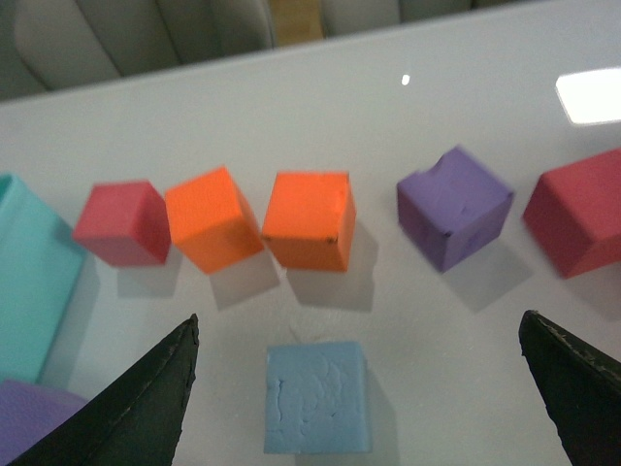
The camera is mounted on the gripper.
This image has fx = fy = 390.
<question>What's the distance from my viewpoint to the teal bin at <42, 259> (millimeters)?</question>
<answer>Around 353 mm.</answer>
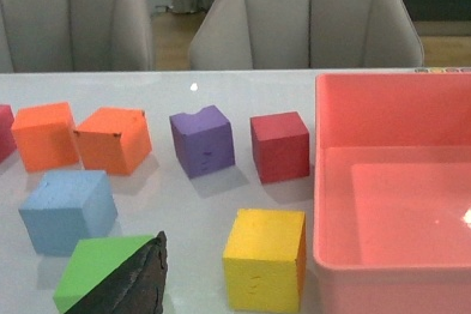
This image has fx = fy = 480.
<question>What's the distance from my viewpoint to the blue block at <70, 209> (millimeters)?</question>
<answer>Around 435 mm.</answer>
